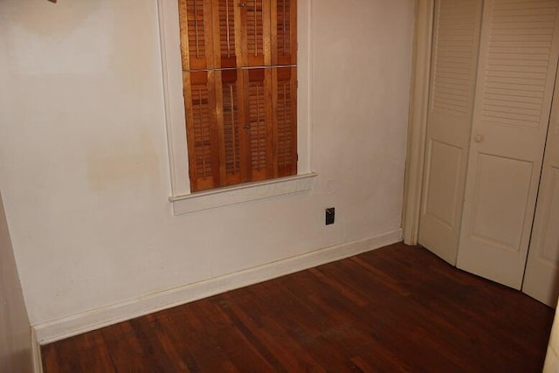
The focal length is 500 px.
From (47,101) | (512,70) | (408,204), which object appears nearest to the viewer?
(47,101)

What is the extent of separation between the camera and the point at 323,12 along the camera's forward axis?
2.82 m

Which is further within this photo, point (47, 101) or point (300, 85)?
point (300, 85)

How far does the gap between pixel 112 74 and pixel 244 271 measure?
1.34m

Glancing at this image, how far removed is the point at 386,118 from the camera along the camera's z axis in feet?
10.7

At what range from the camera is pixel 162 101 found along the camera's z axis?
2.48 meters

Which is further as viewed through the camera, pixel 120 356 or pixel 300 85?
pixel 300 85

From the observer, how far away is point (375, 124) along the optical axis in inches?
127

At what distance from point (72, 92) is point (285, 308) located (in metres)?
1.55

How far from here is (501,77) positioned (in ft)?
8.93

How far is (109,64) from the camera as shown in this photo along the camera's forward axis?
2320mm

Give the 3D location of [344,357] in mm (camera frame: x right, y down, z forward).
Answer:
(308, 810, 2350)

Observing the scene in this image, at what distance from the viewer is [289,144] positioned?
292cm

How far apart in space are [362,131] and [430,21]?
79cm

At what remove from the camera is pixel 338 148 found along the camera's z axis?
10.2ft

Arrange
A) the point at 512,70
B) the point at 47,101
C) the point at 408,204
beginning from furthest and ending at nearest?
the point at 408,204, the point at 512,70, the point at 47,101

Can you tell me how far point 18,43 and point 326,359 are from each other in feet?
6.44

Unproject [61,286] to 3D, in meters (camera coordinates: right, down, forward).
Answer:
(-1.08, 0.49, 2.46)

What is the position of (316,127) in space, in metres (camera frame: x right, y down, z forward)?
(0.22, -0.36, 2.98)

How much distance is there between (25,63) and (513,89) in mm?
2419

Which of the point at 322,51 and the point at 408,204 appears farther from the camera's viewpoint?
the point at 408,204

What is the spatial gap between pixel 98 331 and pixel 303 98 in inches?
66.5

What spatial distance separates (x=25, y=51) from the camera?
83.9 inches
